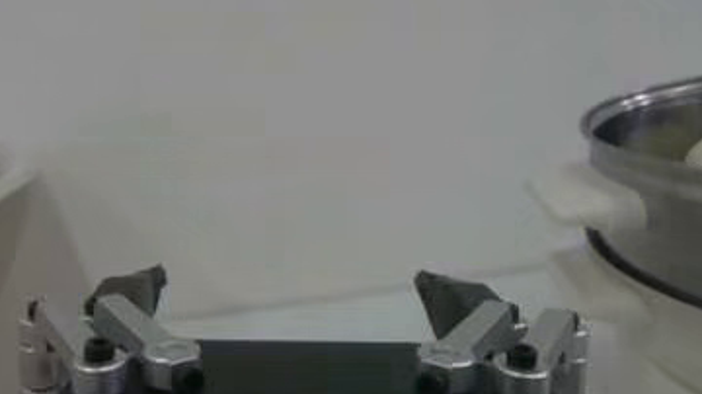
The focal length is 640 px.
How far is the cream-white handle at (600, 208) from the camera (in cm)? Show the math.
True size ≈ 6.7 cm
Opposite edges: (540, 174), (637, 229)
Apparent size = √((637 − 540)² + (229 − 174)²) = 112 px
Distance = focal length × true size ÷ apparent size = 640 × 6.7 ÷ 112 = 38.3 cm
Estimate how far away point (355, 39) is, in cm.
67.4
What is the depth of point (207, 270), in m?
0.73
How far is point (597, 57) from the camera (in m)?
0.67
